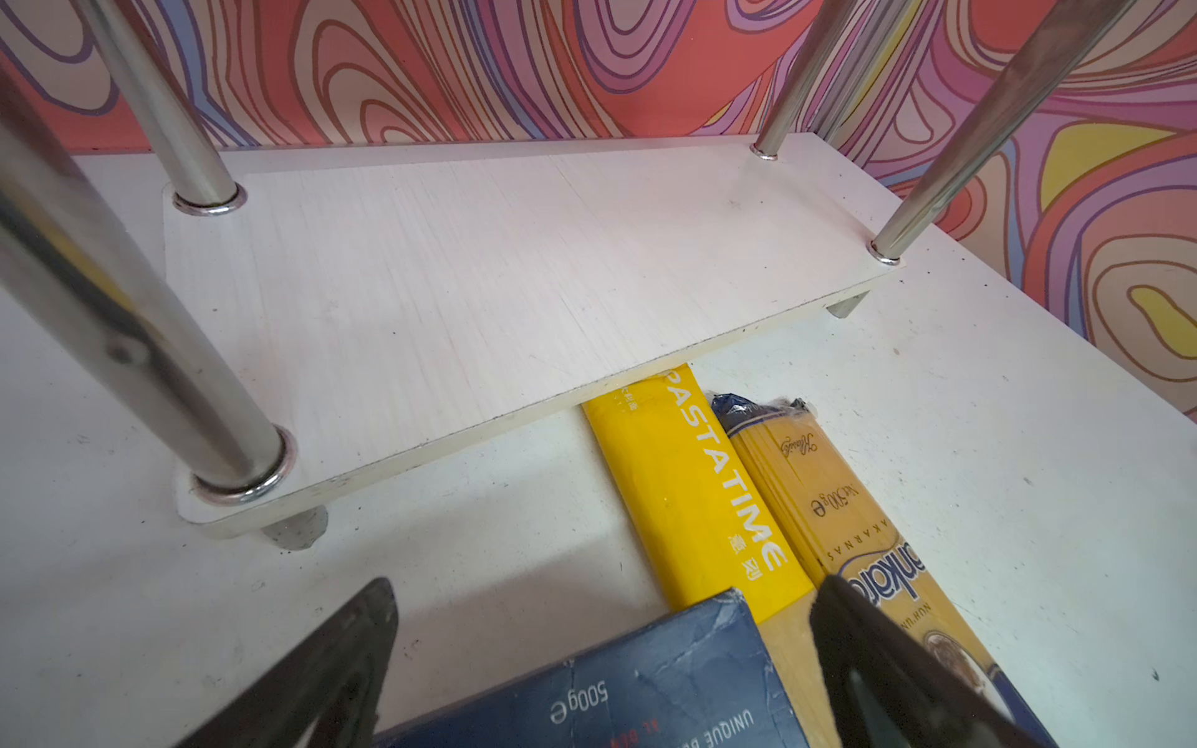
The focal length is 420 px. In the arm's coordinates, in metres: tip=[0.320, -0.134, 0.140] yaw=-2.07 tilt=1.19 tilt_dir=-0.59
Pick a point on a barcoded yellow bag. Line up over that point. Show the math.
Barcoded yellow bag: pixel (708, 531)
Going straight down, the gripper lands at: (556, 652)
Error right in the picture: about 0.084 m
Error up in the picture: about 0.059 m
Picture right, in the arm's axes = (cos(yaw), sin(yaw)) = (cos(-2.07), sin(-2.07)) = (-0.479, -0.878)
Picture up, in the arm's axes = (-sin(yaw), cos(yaw)) = (0.878, -0.479)
Move = error right * picture right + error up * picture up = 0.084 * (-0.479, -0.878) + 0.059 * (0.878, -0.479) = (0.012, -0.102) m
Target = tip + move = (0.320, -0.134) + (0.012, -0.102) = (0.332, -0.236) m
Distance to move = sqrt(0.012^2 + (-0.102)^2) = 0.103 m
Lined up before the move (within 0.02 m)? 0.103 >= 0.02, so no
